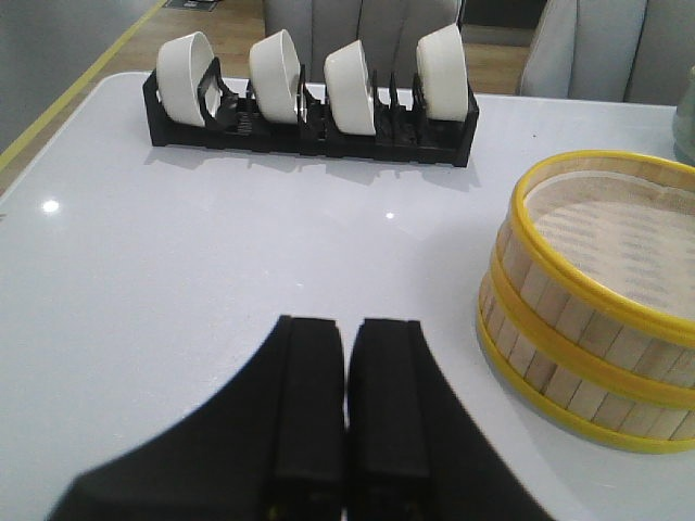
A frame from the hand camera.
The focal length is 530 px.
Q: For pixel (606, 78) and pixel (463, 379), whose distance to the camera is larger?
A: pixel (606, 78)
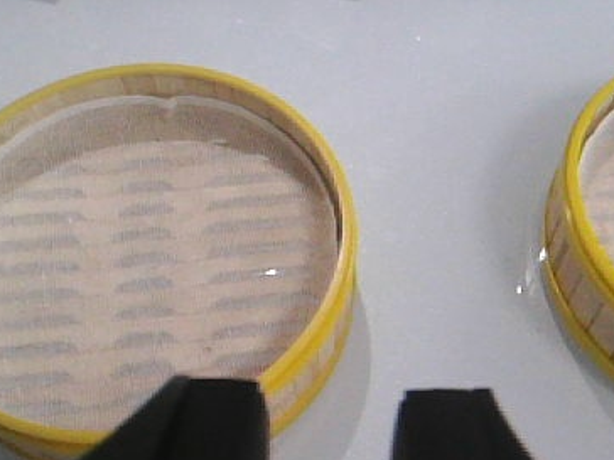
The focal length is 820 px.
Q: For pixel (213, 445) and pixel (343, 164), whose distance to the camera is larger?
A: pixel (343, 164)
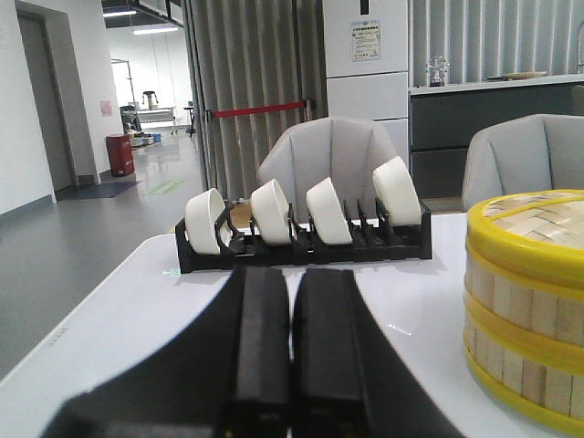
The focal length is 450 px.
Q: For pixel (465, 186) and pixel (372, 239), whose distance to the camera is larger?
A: pixel (465, 186)
